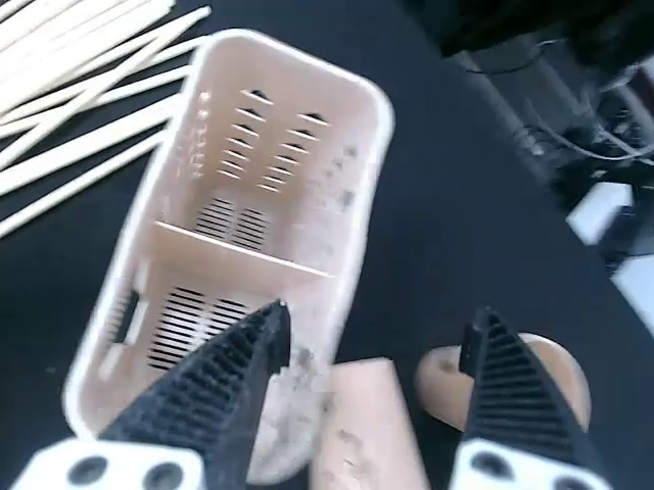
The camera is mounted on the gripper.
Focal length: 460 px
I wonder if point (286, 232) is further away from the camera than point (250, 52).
yes
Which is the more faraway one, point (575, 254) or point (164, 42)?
Between point (575, 254) and point (164, 42), the one lying at greater depth is point (575, 254).
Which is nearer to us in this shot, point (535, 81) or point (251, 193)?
Depth-wise, of point (535, 81) and point (251, 193), the nearer is point (251, 193).
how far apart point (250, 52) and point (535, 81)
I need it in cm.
Point (535, 81) lies at a distance from point (250, 52) of about 156.5 centimeters.
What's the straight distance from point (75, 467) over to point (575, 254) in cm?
Measured in 3D, the distance from point (75, 467) to point (575, 254) is 43.0 centimeters.
